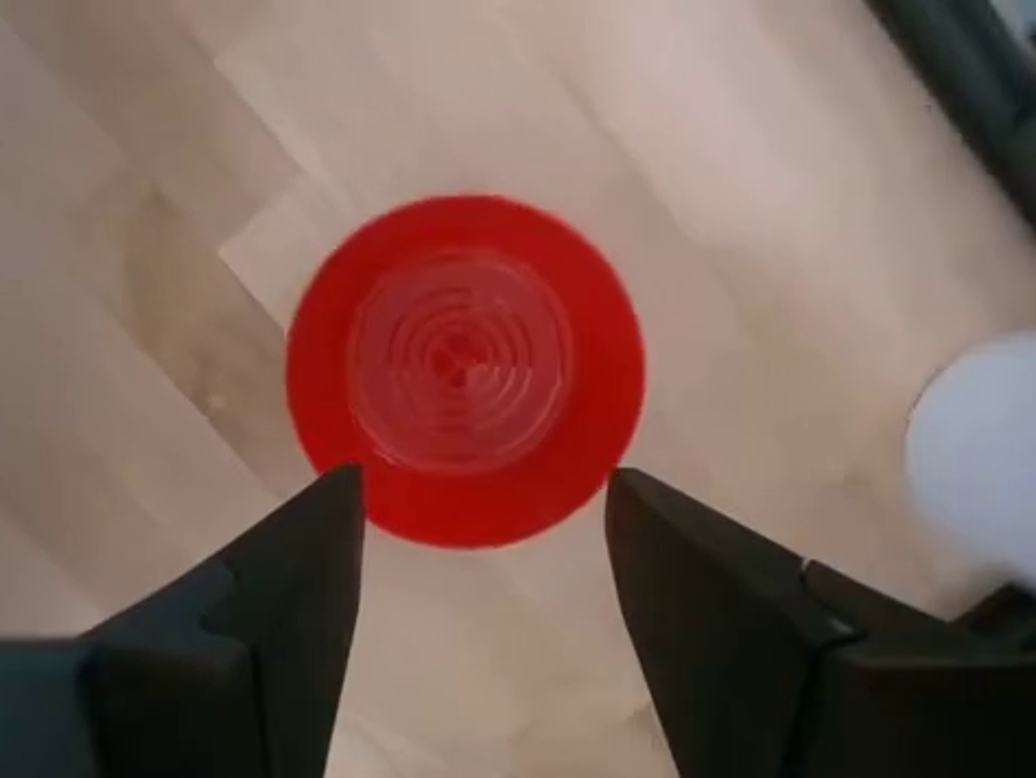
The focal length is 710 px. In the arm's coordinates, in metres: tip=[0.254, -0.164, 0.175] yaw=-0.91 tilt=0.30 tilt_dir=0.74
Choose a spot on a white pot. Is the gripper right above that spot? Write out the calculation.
White pot: at (1019, 462)
Going straight down, the gripper lands at: (463, 413)
Offset right in the picture ~ 0.195 m
Offset up in the picture ~ -0.013 m
Picture right, in the arm's axes = (cos(yaw), sin(yaw)) = (cos(-0.91), sin(-0.91)) = (0.614, -0.790)
Picture up, in the arm's axes = (-sin(yaw), cos(yaw)) = (0.790, 0.614)
Move = offset right * picture right + offset up * picture up = 0.195 * (0.614, -0.790) + (-0.013) * (0.790, 0.614) = (0.109, -0.162) m
Goal = tip + move = (0.254, -0.164) + (0.109, -0.162) = (0.363, -0.326) m
Length of the move = sqrt(0.109**2 + (-0.162)**2) = 0.195 m
Lined up (within 0.02 m)? 0.195 >= 0.02, so no
